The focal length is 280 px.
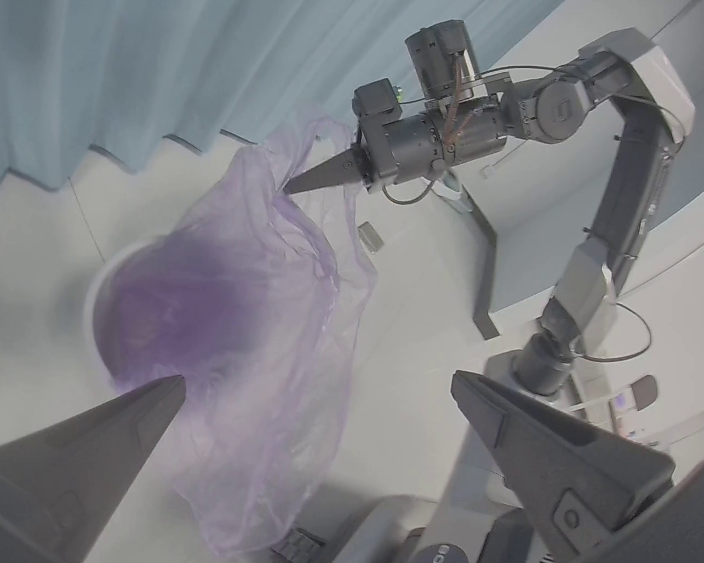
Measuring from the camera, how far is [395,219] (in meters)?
1.257

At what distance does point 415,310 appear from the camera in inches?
42.22

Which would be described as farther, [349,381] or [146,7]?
[349,381]

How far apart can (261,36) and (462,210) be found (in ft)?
5.811

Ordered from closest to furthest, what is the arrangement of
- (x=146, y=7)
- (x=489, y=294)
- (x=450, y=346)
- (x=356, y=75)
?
(x=146, y=7) → (x=356, y=75) → (x=450, y=346) → (x=489, y=294)

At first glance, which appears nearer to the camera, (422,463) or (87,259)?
(87,259)

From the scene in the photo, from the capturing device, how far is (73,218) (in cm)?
39.3

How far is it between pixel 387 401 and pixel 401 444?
13.4 centimetres

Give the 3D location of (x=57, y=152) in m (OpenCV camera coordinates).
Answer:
(-0.499, -0.204, 0.294)

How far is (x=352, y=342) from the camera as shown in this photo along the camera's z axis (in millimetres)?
793

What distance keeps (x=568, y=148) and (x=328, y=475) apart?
7.565ft

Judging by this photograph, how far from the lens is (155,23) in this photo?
250 millimetres

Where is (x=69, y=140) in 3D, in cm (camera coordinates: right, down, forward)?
(-50.0, -23.6, 31.3)

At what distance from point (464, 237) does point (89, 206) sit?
1.888m

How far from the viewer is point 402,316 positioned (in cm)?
100.5

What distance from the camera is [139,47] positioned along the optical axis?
0.275 metres

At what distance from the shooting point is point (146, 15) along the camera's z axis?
0.767 feet

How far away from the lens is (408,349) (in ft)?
3.136

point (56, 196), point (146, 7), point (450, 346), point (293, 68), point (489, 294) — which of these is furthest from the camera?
point (489, 294)

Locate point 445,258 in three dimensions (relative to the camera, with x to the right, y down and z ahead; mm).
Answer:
(486, -112, 1453)

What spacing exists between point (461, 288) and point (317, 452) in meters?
1.108

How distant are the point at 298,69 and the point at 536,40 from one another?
1.833 metres

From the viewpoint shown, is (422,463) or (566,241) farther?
(566,241)
